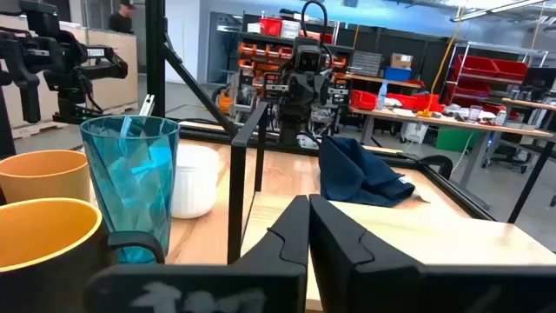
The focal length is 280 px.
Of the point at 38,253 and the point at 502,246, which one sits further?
the point at 502,246

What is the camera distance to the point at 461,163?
341.9 centimetres

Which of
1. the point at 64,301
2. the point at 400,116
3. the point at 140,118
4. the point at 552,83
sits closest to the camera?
the point at 64,301

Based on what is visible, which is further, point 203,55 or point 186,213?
point 203,55

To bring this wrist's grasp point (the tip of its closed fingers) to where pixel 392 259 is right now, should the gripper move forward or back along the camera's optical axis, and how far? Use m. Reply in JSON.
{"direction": "back", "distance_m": 0.051}

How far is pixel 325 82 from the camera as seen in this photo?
0.58m

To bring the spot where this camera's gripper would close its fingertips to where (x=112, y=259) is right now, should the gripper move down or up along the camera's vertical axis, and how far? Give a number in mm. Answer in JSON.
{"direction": "down", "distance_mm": 57}

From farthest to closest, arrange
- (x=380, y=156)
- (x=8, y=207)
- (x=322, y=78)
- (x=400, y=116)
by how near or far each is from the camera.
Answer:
(x=400, y=116) > (x=380, y=156) > (x=322, y=78) > (x=8, y=207)

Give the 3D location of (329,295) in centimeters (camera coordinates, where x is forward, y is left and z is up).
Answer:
(7.5, -1.4, -3.7)

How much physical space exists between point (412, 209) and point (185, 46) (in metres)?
5.27

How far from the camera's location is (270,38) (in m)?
2.37

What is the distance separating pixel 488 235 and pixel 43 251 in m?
0.52

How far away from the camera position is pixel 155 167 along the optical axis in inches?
10.65

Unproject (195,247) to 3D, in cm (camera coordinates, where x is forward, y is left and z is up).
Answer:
(35.6, 10.5, -11.3)

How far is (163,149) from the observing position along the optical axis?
0.27m

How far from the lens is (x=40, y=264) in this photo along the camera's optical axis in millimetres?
161

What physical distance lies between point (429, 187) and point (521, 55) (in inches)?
181.85

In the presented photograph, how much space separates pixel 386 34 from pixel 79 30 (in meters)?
3.97

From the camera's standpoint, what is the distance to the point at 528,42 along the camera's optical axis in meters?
3.88

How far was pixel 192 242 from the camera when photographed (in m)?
0.37

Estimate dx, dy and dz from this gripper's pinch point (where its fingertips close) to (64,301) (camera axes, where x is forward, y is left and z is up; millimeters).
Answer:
(64, 144, -71)

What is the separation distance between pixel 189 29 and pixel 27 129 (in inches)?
118.40

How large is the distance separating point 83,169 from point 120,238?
0.14 meters

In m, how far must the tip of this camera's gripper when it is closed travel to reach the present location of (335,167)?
0.48

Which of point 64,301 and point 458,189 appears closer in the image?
point 64,301

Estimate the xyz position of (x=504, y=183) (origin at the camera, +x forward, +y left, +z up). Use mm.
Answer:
(3223, -2624, -294)

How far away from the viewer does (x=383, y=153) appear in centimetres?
80.1
